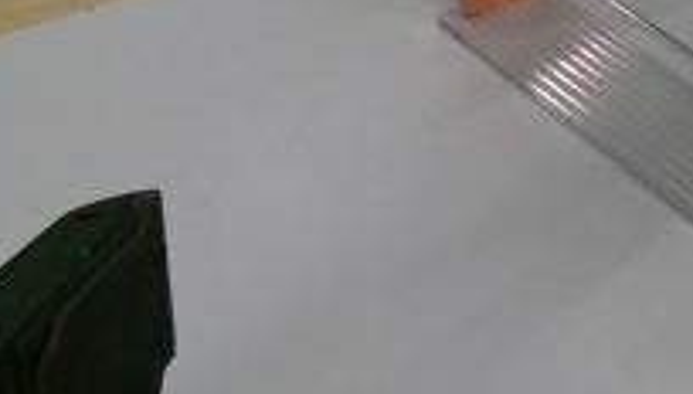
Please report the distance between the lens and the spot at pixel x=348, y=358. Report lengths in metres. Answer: around 0.277 metres
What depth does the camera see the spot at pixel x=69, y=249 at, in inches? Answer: around 3.3 inches
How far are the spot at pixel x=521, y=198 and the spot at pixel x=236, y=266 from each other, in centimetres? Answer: around 13.6 centimetres
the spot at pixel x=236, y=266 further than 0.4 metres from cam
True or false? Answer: false
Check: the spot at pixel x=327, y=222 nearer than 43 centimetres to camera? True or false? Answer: true
